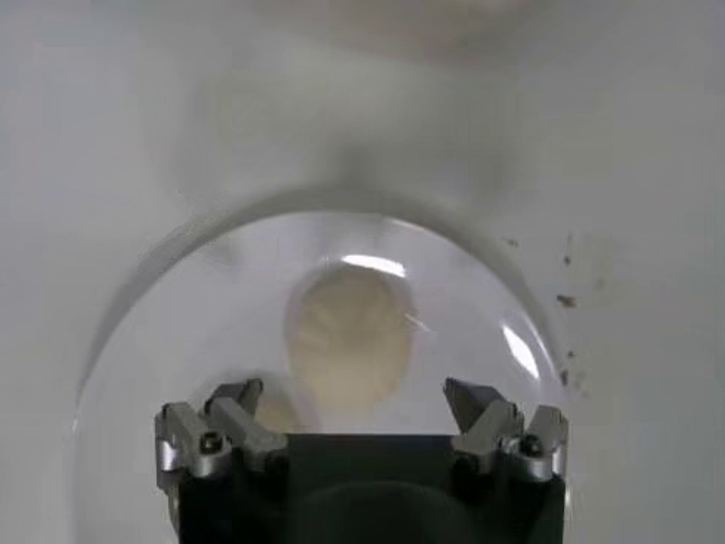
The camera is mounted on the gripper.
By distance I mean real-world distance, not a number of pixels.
Point column 471, row 275 and point column 307, row 472 are 19.5 centimeters apart.
The photo places point column 263, row 272 at a depth of 29.5 centimeters.
Point column 214, row 216 appears at a camera distance of 30.0 centimeters.
